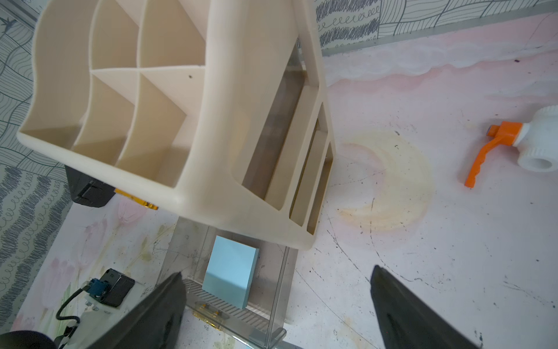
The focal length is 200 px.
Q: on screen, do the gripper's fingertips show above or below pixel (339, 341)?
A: above
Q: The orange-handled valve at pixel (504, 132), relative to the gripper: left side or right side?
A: right
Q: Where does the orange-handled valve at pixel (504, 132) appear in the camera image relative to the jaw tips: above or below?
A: above
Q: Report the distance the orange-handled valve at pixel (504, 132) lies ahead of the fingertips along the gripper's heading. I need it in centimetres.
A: 17.6
